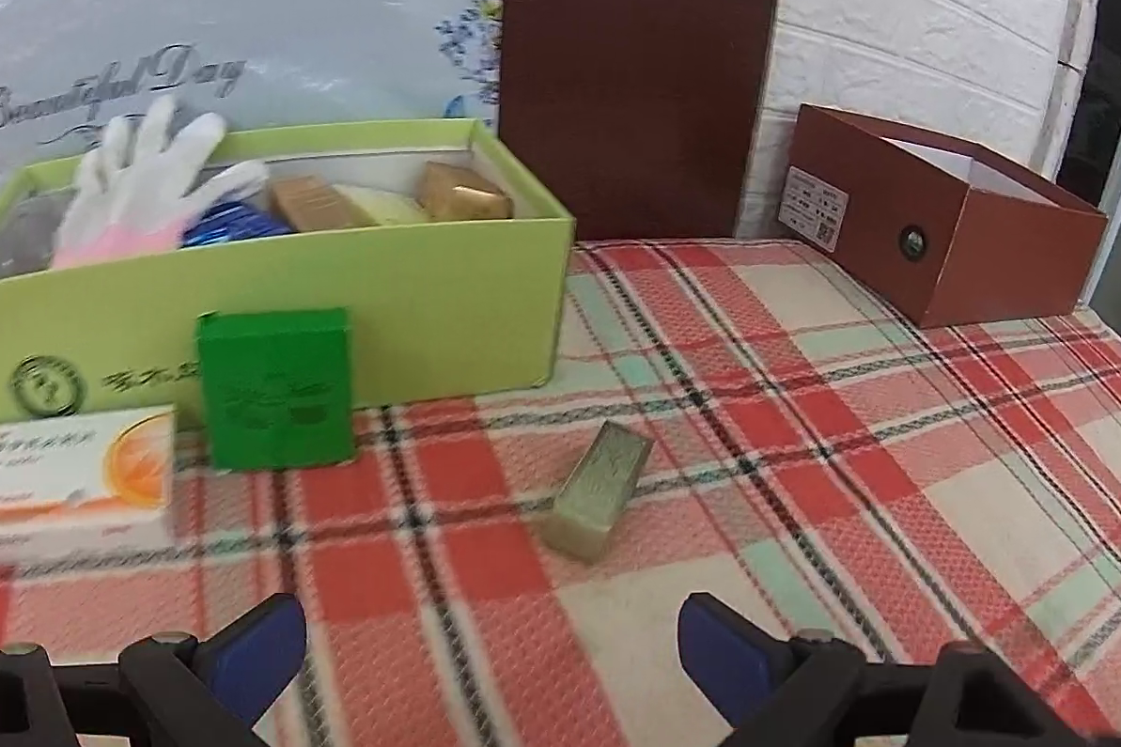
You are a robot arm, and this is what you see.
**Between the white glove at x=153, y=182 and the green box at x=275, y=389, how far is it in mm? Digits only.**
136

**What is the distance between the camera and the brown open box at x=961, y=239 in mm? Digits only.**
372

**I'd like the distance from the camera to the white glove at x=153, y=182. I need it in mm. Digits only.**
294

**How long would a straight line from the small olive box at x=595, y=497 to the lime-green carton at x=444, y=304 be in mm? Digits only.**
100

**How much is the width of the small olive box at x=595, y=497 in mm? Digits only.**
24

